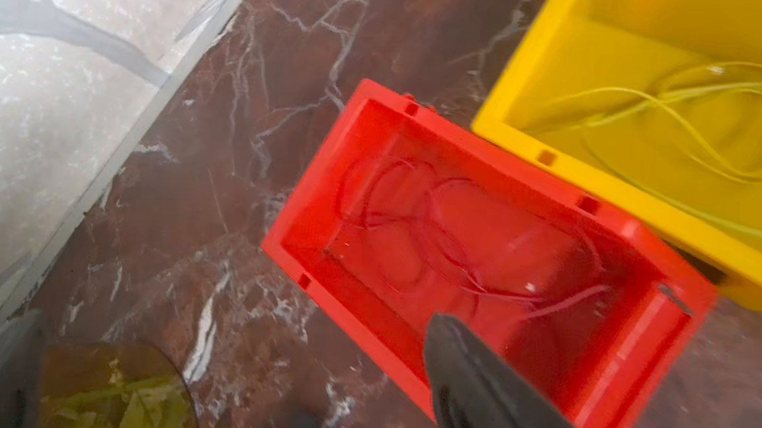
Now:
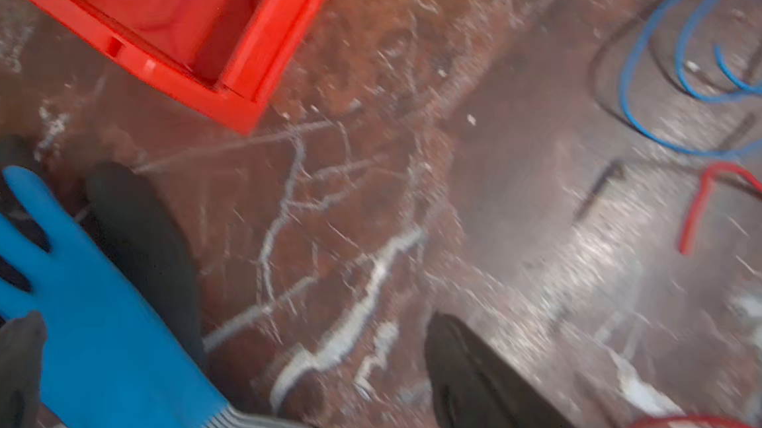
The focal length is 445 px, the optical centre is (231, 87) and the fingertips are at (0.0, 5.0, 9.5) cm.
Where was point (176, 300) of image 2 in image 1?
out of view
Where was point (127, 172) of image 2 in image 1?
out of view
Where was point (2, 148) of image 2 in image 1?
[299, 425]
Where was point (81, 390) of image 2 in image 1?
out of view
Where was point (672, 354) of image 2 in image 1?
out of view
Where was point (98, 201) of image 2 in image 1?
out of view
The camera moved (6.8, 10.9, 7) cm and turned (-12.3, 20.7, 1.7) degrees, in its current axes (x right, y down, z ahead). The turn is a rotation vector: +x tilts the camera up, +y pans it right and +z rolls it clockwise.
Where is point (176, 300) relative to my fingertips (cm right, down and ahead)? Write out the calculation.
Same point in image 1: out of view, so can't triangulate
Depth ≈ 22.6 cm
Right of the camera ≈ -2.8 cm
Down from the camera ≈ 10.1 cm
Offset = (right, down, depth) - fingertips = (-2.8, 10.1, 22.6) - (0.0, 5.0, 9.5) = (-2.8, 5.1, 13.1) cm
Between the fingers? no
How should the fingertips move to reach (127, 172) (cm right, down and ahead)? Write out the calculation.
Same point in image 1: out of view, so can't triangulate
Depth ≈ 24.6 cm
Right of the camera ≈ -5.7 cm
Down from the camera ≈ 4.4 cm
Offset = (right, down, depth) - fingertips = (-5.7, 4.4, 24.6) - (0.0, 5.0, 9.5) = (-5.7, -0.6, 15.1) cm
Between the fingers? no
